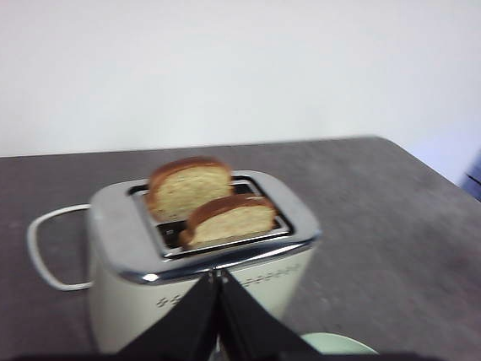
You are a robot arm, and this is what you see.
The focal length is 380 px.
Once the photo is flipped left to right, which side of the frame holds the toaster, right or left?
Right.

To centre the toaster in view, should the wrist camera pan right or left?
Left.

